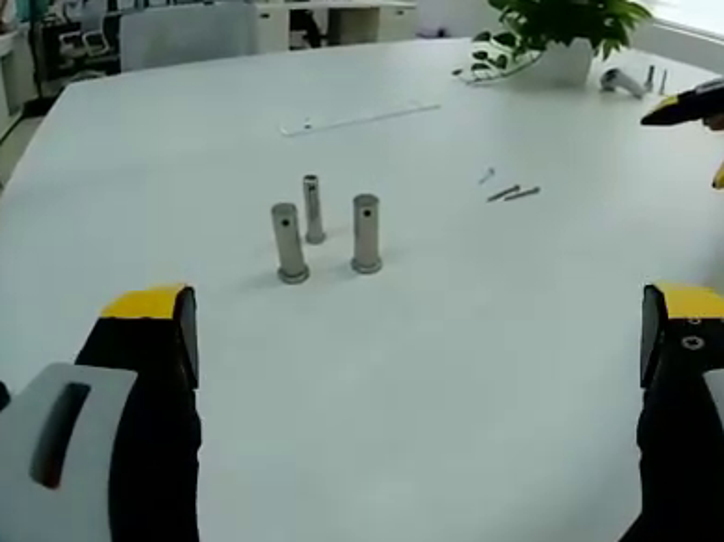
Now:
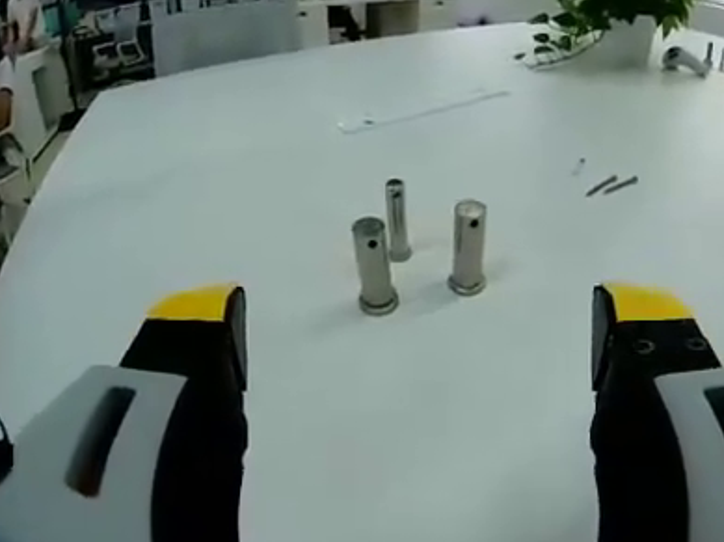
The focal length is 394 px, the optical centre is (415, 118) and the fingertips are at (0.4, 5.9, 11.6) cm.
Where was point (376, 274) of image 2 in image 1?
[289, 248]
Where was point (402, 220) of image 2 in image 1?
[318, 210]
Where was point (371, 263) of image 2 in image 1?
[285, 239]
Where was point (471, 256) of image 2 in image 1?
[367, 240]
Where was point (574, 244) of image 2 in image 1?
[465, 240]
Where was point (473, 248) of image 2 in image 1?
[368, 234]
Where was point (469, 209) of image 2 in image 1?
[366, 201]
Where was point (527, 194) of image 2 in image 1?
[431, 196]
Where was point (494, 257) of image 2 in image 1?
[389, 245]
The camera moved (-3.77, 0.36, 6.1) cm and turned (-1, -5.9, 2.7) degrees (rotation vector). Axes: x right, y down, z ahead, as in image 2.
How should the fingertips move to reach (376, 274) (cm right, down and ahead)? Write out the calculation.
Same point in image 1: (289, 248)
Lens distortion: too large to triangulate
Estimated depth ≈ 22.1 cm
Right of the camera ≈ -2.3 cm
Down from the camera ≈ 9.3 cm
From the fingertips = (right, down, depth) − fingertips = (-2.3, 9.3, 22.1) − (0.4, 5.9, 11.6) = (-2.7, 3.4, 10.5) cm
If I closed now, would that point be between the fingertips? no
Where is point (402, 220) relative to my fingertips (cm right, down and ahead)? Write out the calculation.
Same point in image 1: (318, 210)
Lens distortion: too large to triangulate
Estimated depth ≈ 26.9 cm
Right of the camera ≈ -0.9 cm
Down from the camera ≈ 7.2 cm
From the fingertips = (right, down, depth) − fingertips = (-0.9, 7.2, 26.9) − (0.4, 5.9, 11.6) = (-1.3, 1.3, 15.3) cm
If I closed now, would that point be between the fingertips? no
